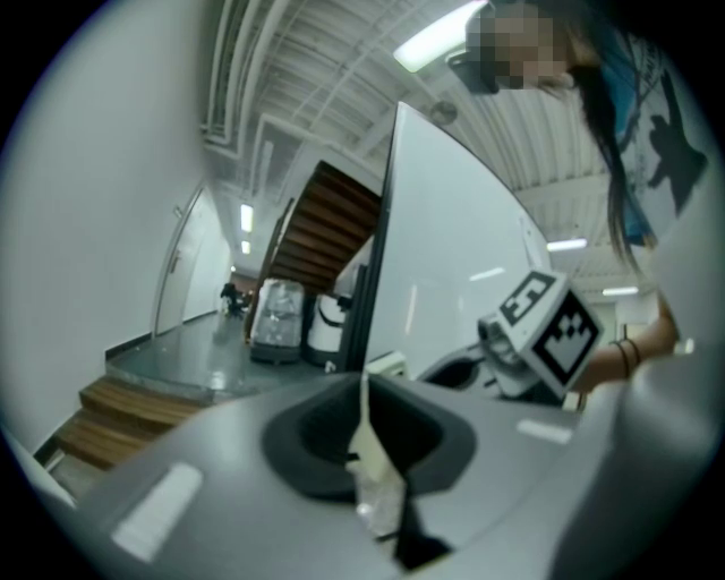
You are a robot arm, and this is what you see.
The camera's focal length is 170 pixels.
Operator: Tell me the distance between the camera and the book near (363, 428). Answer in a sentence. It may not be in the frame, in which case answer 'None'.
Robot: None
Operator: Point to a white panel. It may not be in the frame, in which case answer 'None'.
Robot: (453, 249)
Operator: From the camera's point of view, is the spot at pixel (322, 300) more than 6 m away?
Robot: No
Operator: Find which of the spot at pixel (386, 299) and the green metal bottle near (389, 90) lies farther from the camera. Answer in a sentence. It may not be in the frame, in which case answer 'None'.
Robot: None
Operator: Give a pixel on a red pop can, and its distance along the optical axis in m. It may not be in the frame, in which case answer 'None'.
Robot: None
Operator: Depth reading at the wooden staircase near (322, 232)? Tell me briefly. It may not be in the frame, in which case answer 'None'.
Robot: 2.59 m or so.
